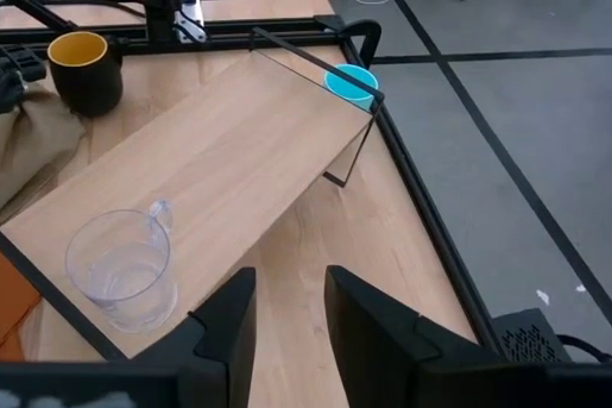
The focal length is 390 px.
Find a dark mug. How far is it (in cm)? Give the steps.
Position in the image: (86, 63)
Opposite edges: (53, 79), (119, 68)
Span in pixels = √((119 − 53)² + (79 − 68)²) = 67 px
Physical span ≈ 10.0 cm
Depth = focal length × physical span ÷ span in pixels = 390 × 10.0 ÷ 67 = 58.2 cm
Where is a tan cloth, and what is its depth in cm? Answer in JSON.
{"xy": [30, 137], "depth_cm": 60.0}
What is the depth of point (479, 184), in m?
1.710
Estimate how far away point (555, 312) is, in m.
1.396
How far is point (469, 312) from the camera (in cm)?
50.5
